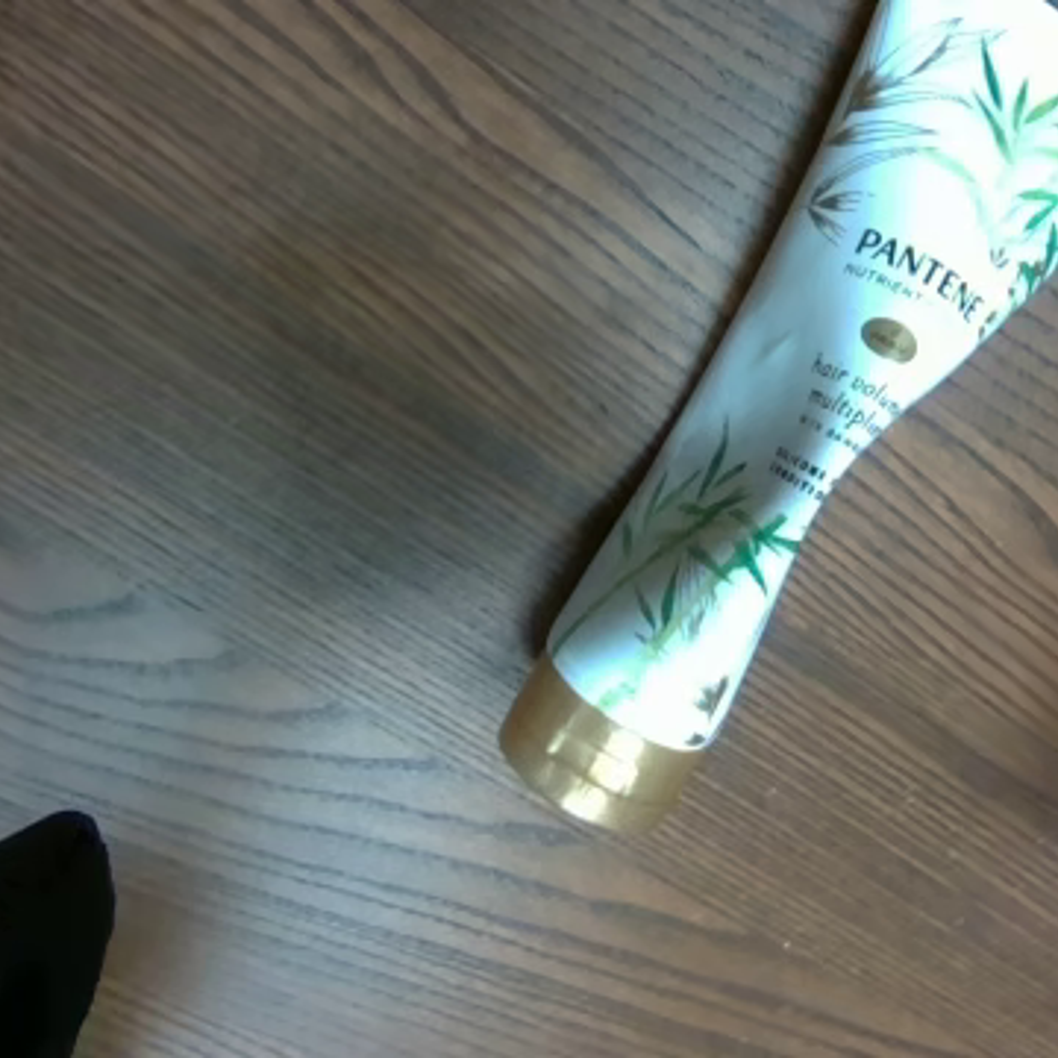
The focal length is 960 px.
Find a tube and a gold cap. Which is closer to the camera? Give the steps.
Tube: pixel (1003, 121), depth ≈ 20.4 cm
Gold cap: pixel (609, 777), depth ≈ 22.5 cm
Depths: 20.4 < 22.5
Closer: tube
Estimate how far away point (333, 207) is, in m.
0.228
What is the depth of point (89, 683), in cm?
26.4
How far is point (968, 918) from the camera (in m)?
0.310
